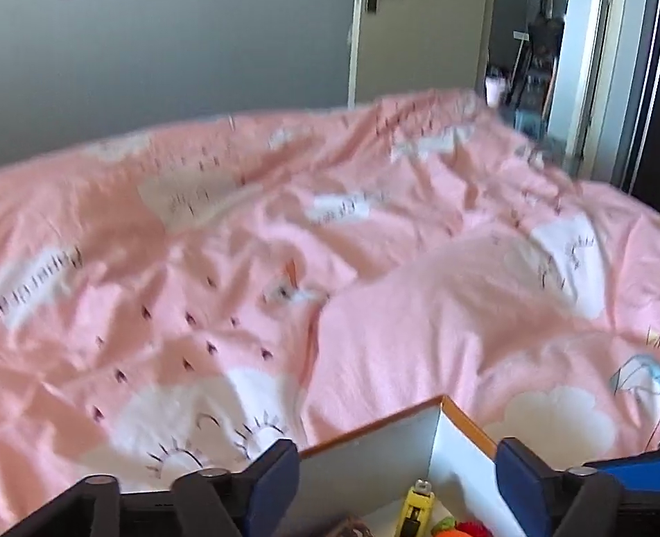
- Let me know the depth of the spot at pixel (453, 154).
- Around 106.6 cm.
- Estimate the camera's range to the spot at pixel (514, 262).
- I'd say 63.7 cm.
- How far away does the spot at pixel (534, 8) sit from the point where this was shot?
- 479.4 cm, roughly.
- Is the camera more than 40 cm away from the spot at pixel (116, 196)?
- yep
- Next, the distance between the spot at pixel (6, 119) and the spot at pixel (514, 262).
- They're about 181.1 cm apart.
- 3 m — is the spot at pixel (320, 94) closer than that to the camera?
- yep
